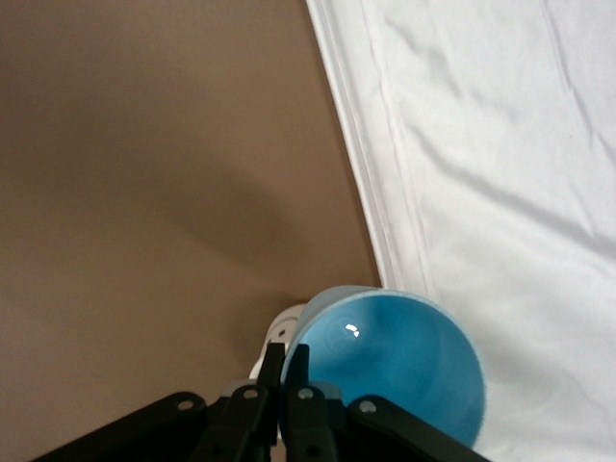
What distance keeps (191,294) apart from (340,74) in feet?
0.747

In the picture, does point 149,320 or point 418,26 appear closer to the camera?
point 418,26

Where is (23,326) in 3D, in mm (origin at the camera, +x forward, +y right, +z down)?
(338, -263, 84)

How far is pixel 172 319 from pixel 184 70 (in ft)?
0.707

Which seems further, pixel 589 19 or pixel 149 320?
pixel 149 320

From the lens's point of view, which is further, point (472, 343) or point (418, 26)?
point (418, 26)

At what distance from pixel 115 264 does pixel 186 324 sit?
8.3 cm

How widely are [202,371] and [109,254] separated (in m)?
0.138

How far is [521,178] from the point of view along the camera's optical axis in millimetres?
298

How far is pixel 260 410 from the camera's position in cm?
11.0

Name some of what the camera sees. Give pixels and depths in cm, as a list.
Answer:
- blue cup (400,370): 19.6 cm

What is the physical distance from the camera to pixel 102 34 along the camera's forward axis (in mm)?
287

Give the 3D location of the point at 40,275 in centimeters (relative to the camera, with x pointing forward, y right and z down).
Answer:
(32.9, -24.1, 3.6)

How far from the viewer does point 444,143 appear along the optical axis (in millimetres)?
294

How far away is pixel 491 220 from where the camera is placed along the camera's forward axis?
30.8 centimetres

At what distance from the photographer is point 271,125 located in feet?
0.991

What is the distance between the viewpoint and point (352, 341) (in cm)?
21.9

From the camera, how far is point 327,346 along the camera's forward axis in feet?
0.709
